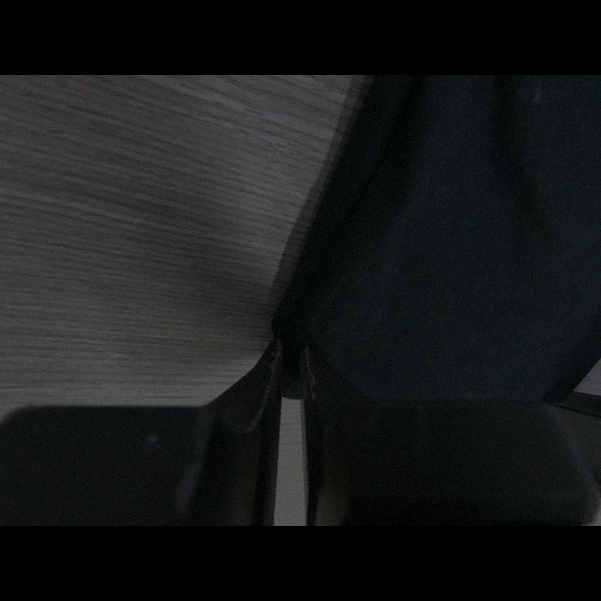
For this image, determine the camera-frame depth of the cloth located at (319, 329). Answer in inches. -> 5.9in
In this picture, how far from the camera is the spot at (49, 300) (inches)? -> 4.2in
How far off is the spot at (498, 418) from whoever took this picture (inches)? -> 1.3in
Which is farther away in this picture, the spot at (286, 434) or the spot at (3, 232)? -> The spot at (286, 434)
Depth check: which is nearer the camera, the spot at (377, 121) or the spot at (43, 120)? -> The spot at (43, 120)
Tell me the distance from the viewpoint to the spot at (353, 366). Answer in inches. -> 6.8in
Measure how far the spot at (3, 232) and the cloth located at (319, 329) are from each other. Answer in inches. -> 4.1in
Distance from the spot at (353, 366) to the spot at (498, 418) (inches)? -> 5.6in
